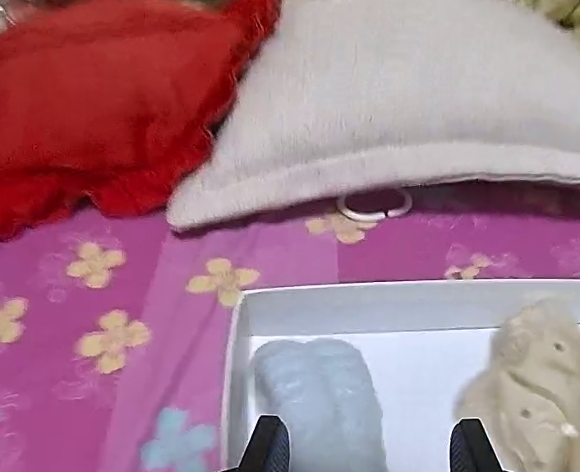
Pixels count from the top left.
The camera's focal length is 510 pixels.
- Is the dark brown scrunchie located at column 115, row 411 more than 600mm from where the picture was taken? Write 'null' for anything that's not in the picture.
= null
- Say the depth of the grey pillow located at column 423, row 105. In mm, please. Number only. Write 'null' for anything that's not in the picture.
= 314
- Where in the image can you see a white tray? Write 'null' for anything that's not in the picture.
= column 456, row 296
